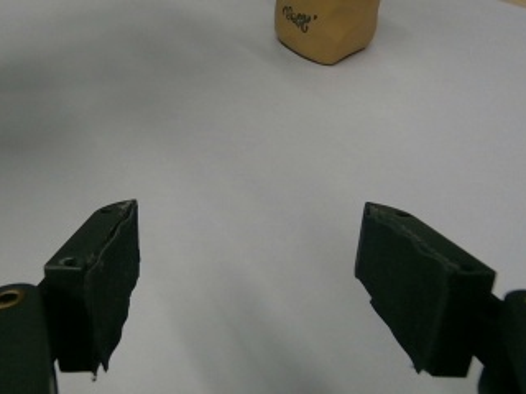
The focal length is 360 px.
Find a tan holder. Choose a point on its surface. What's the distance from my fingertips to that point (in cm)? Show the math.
Where the fingertips would meet: pixel (241, 217), depth ~ 11.2 cm
Tan holder: pixel (326, 27), depth ~ 27.0 cm
Ahead = object depth - fingertip depth = 27.0 - 11.2 = 15.8 cm
Right of the fingertips ~ 7.7 cm
Down from the fingertips ~ -13.6 cm
Total distance = sqrt(ahead**2 + right**2 + down**2) = sqrt(15.8**2 + 7.7**2 + (-13.6)**2) = 22.2 cm
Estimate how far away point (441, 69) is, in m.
0.28
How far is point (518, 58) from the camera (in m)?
0.27
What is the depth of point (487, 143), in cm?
22.5
